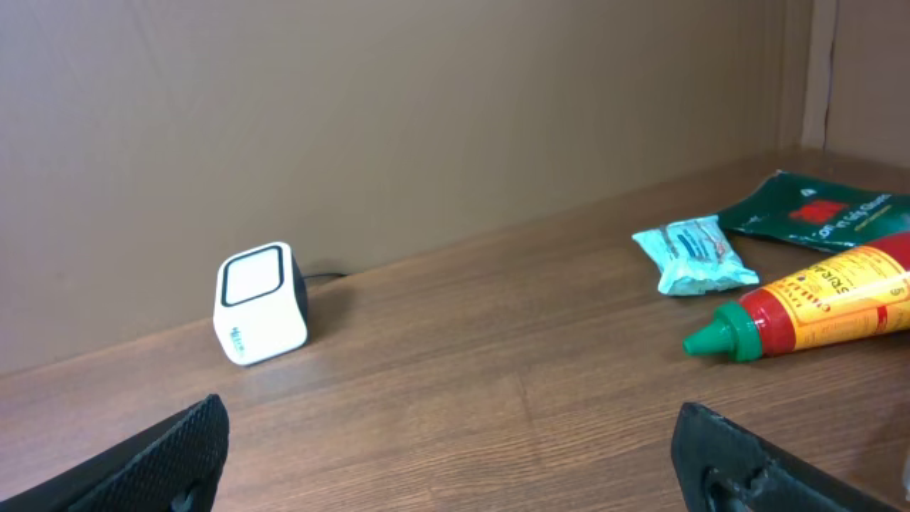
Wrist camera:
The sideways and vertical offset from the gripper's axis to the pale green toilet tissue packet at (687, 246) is 212 mm right and 94 mm down.
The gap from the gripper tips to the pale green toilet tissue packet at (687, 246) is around 387 mm.
